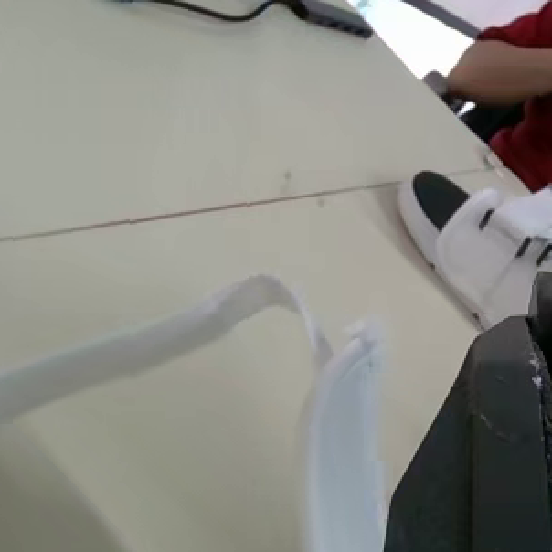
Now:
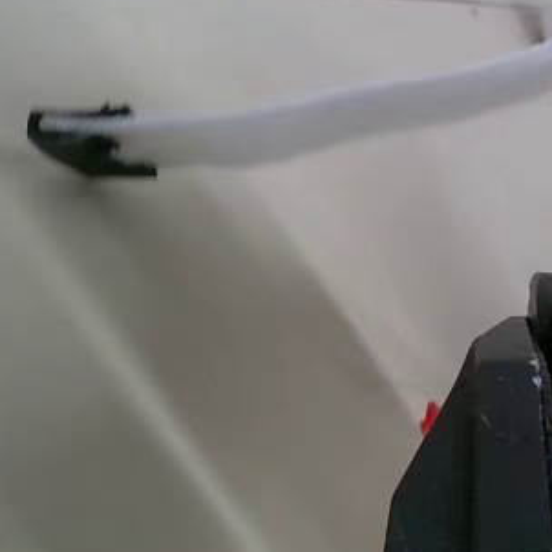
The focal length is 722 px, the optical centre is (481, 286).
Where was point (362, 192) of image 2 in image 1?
[143, 421]
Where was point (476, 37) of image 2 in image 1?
[319, 229]
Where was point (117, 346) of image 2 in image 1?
out of view
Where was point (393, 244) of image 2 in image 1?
[172, 467]
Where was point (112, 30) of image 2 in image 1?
out of view
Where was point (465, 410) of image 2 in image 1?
on the gripper
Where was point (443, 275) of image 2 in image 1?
[229, 487]
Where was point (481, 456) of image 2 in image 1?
on the gripper
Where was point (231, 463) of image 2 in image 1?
out of view
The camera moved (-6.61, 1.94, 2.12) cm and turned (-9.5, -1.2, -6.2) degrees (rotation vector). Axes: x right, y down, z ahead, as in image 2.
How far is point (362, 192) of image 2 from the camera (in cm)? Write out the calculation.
In image 1: (143, 421)
Lens distortion: small
Corrected for the turn = (143, 421) rotated by (9.5, 1.2, 6.2) degrees = (160, 264)
Shift in x = 160 - 362 = -202 px
Pixels from centre = 160 - 481 = -321 px
Depth = (focal length × move right - pixels from centre × move ahead) / shift = (722 × (-6.61) - (-321) × 2.12) / (-202) = (-4772.42 - (-680.52)) / (-202) = -4091.9 / (-202) = 20.3 cm
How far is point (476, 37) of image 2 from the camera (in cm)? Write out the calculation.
In image 1: (319, 229)
Lens distortion: small
Corrected for the turn = (319, 229) rotated by (9.5, 1.2, 6.2) degrees = (344, 90)
Shift in x = 344 - 476 = -132 px
Pixels from centre = 344 - 481 = -137 px
Depth = (focal length × move right - pixels from centre × move ahead) / shift = (722 × (-6.61) - (-137) × 2.12) / (-132) = (-4772.42 - (-290.44)) / (-132) = -4481.98 / (-132) = 34.0 cm
